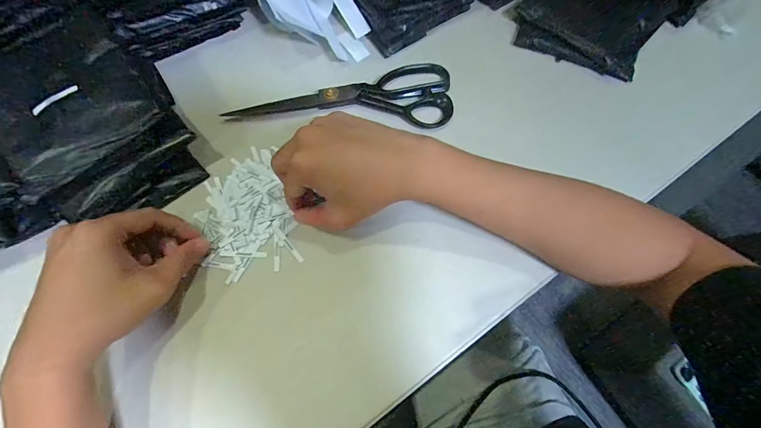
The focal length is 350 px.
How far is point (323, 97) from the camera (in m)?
0.375
